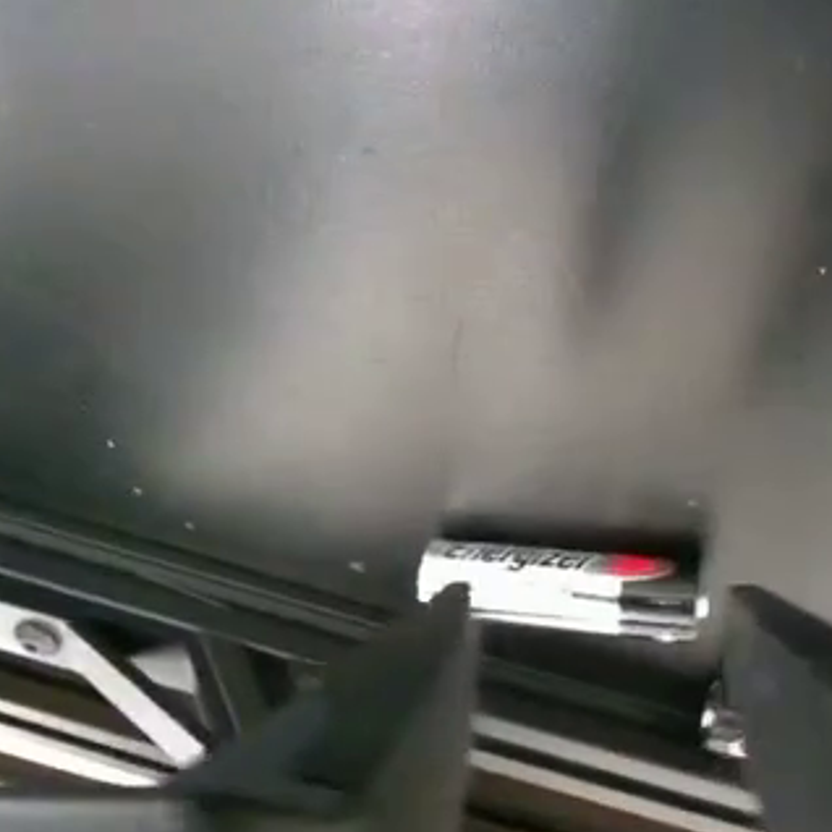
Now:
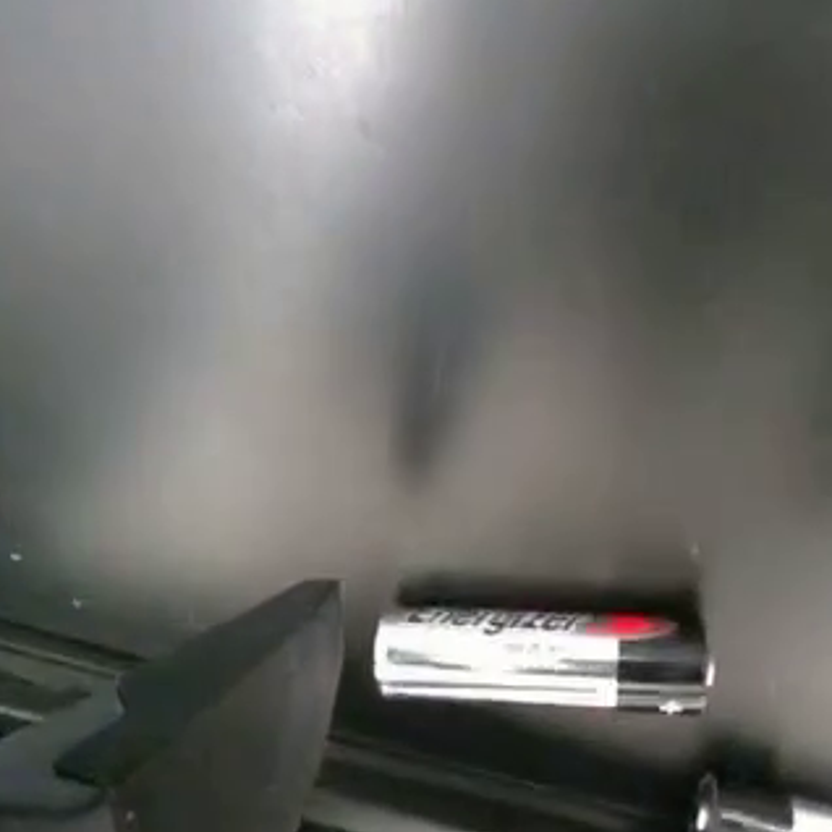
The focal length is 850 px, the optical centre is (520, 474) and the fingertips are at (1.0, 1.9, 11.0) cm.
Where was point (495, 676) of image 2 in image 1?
[517, 604]
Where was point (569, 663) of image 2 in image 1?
[579, 596]
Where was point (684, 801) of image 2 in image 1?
[697, 699]
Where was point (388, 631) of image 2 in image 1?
[429, 563]
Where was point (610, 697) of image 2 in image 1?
[613, 626]
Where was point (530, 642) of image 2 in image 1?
[546, 577]
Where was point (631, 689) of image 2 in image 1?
[631, 620]
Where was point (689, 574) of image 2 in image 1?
[695, 519]
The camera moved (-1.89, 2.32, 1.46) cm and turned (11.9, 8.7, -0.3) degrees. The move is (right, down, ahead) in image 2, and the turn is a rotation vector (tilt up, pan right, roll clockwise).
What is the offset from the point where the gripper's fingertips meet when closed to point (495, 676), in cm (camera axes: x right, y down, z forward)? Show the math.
In image 1: (517, 604)
Lens distortion: small
Without the rotation = (517, 604) rotated by (-11.9, -8.7, 0.3) degrees = (381, 796)
Shift in y = 796 - 676 = 120 px
Pixels from centre = 796 - 474 = 322 px
Depth = (focal length * move down - pixels from centre * move ahead) / shift = (850 * 2.32 - 322 * 1.46) / 120 = (1972 - 470.12) / 120 = 1501.88 / 120 = 12.5 cm
Right of the camera = (x - centre x) * depth / focal length = (495 - 520) * 12.5 / 850 = -0.4 cm
Down from the camera = (y - centre y) * depth / focal length = (676 - 474) * 12.5 / 850 = 3.0 cm
Offset = (right, down, depth) - fingertips = (-0.4, 3.0, 12.5) - (1.0, 1.9, 11.0) = (-1.4, 1.1, 1.5) cm
Would closing now pinch that exact spot? maybe
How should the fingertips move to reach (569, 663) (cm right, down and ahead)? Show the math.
In image 1: (579, 596)
Lens distortion: small
Without the rotation = (579, 596) rotated by (-11.9, -8.7, 0.3) degrees = (448, 785)
Shift in y = 785 - 663 = 122 px
Pixels from centre = 785 - 474 = 311 px
Depth = (focal length * move down - pixels from centre * move ahead) / shift = (850 * 2.32 - 311 * 1.46) / 122 = (1972 - 454.06) / 122 = 1517.94 / 122 = 12.4 cm
Right of the camera = (x - centre x) * depth / focal length = (569 - 520) * 12.4 / 850 = 0.7 cm
Down from the camera = (y - centre y) * depth / focal length = (663 - 474) * 12.4 / 850 = 2.8 cm
Offset = (right, down, depth) - fingertips = (0.7, 2.8, 12.4) - (1.0, 1.9, 11.0) = (-0.3, 0.9, 1.4) cm
Would closing now pinch that exact spot? maybe
